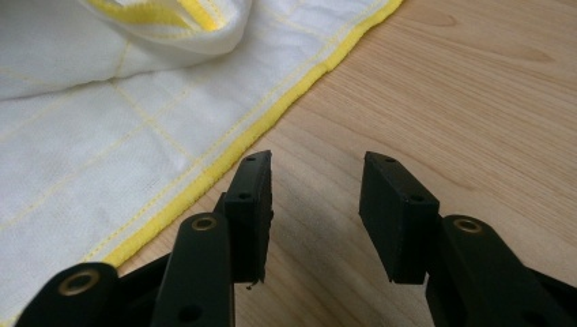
I want the depth gap: how far behind the surface at x=36, y=265 is the surface at x=278, y=45?
Answer:
about 2.1 in
I want the depth gap: how far behind the surface at x=508, y=188 is the surface at x=237, y=32?
Answer:
about 1.3 in
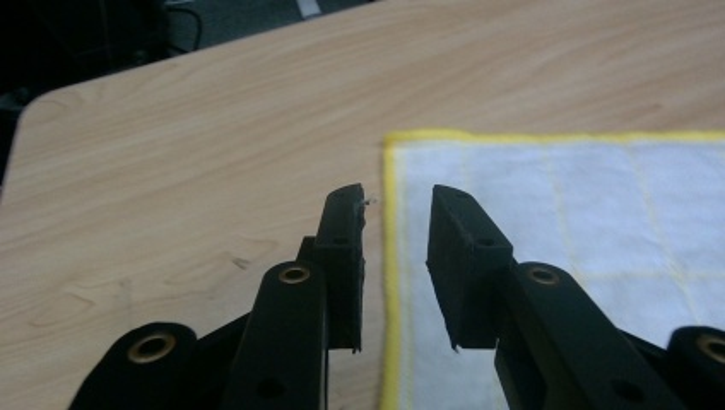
I want the depth gap: how far behind the surface at x=662, y=212 is the surface at x=134, y=156?
Answer:
about 2.2 in
